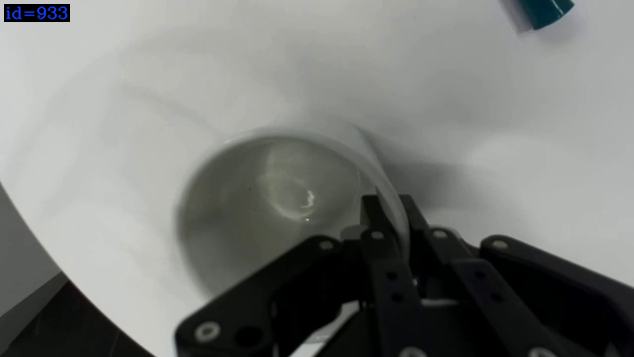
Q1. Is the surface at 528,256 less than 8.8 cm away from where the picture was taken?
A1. No

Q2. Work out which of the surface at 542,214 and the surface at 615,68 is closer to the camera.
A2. The surface at 615,68 sits closer.

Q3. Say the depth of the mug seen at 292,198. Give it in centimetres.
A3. Its depth is about 21.5 cm.

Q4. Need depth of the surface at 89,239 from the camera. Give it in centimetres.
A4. Maybe 26.1 cm.

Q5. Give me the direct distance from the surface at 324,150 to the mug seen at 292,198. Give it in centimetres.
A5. roughly 3.5 cm

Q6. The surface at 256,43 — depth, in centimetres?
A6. Approximately 20.0 cm.

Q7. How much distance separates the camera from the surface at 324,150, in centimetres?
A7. It's roughly 20.6 cm from the lens.

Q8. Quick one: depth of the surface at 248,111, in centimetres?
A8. 21.4 cm, roughly.

